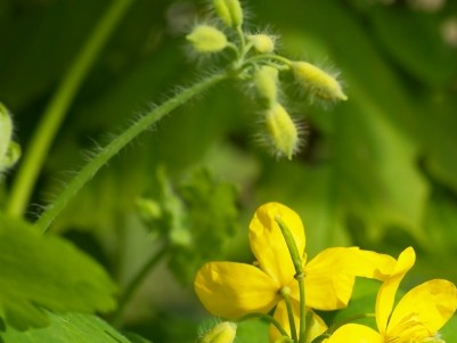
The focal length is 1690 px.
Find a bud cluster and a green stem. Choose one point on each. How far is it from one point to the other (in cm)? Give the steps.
Bud cluster: at (261, 71), depth ≈ 20.9 cm
Green stem: at (122, 143), depth ≈ 20.9 cm
Offset across the image ≈ 1.9 cm
Depth offset = 20.9 − 20.9 = 0.0 cm
Distance = √(offset across the image² + depth offset²) = √(1.9² + 0.0²) = 1.9 cm
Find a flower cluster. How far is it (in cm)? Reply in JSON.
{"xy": [325, 292], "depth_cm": 21.3}
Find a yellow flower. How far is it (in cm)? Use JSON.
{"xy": [279, 271], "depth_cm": 21.2}
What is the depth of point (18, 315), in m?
0.19
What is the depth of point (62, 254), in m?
0.18
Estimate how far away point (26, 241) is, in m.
0.18
